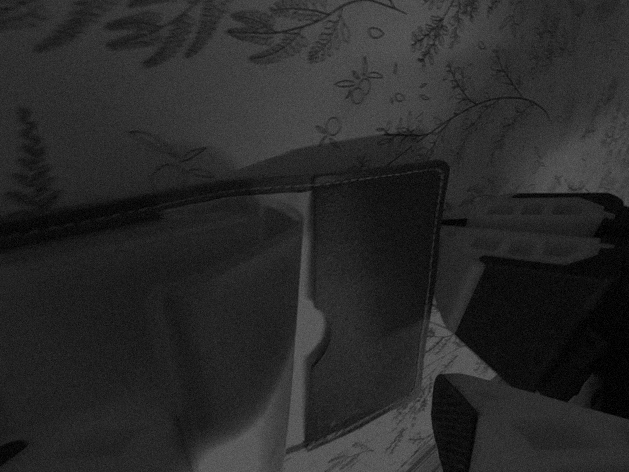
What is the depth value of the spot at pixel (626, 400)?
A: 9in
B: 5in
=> B
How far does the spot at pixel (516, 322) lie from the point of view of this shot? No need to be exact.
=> 5in.
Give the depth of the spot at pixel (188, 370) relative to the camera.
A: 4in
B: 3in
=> B
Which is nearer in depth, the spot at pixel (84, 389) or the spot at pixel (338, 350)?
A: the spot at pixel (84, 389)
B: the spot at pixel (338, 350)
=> A
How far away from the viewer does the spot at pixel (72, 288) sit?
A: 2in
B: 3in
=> B
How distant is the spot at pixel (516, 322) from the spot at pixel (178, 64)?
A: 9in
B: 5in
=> B
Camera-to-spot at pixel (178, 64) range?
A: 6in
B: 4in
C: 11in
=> B
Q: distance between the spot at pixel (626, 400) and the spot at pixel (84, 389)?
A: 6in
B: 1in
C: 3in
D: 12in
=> A
